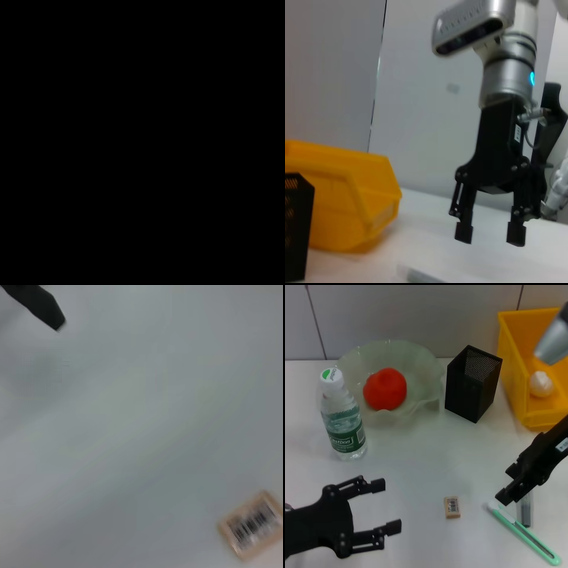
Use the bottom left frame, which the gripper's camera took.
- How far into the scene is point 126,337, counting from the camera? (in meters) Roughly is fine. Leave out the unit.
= 0.37
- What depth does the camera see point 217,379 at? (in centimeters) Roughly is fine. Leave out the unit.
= 34
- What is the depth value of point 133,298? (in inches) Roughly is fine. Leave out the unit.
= 15
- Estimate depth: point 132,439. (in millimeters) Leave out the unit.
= 344
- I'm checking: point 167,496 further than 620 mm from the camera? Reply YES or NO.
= NO
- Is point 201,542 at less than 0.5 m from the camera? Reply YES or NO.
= YES
